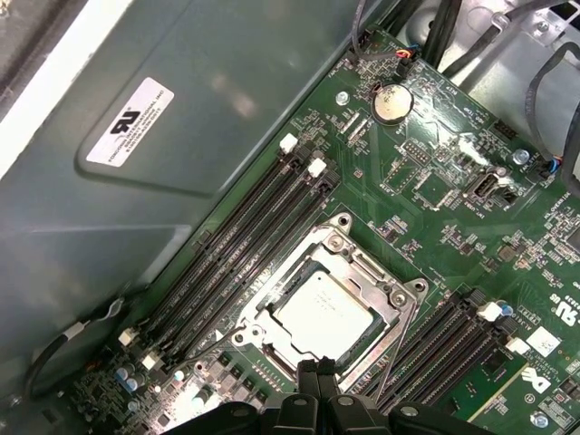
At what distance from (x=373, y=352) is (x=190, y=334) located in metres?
0.109

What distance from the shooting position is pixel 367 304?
197 mm

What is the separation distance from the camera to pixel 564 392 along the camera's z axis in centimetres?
18.8

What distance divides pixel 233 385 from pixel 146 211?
0.120 m

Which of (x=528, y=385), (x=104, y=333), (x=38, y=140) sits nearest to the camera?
(x=38, y=140)

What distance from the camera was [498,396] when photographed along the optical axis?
19.4 cm

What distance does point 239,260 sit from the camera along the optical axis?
0.213 m

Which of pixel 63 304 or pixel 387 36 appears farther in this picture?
pixel 387 36

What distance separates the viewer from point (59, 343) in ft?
0.583

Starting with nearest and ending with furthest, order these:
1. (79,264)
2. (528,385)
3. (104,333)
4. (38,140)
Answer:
(38,140) → (79,264) → (528,385) → (104,333)

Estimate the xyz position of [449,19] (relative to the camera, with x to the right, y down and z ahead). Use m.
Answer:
(0.091, -0.115, 0.201)

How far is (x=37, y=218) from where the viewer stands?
0.104 meters

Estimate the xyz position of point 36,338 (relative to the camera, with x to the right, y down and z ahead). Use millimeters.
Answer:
(-116, 53, 163)

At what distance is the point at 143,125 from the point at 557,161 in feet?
0.599

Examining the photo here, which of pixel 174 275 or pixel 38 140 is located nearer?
pixel 38 140

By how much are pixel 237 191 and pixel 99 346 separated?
13.6 cm

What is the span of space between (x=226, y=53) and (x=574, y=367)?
0.743 ft

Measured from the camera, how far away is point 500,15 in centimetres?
20.1

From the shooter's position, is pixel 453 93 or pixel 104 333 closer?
pixel 453 93

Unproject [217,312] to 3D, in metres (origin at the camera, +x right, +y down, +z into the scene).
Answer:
(-0.043, 0.054, 0.217)

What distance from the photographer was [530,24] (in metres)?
0.198

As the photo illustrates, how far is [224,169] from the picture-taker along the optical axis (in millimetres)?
193

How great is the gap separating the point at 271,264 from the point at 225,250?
0.096 feet
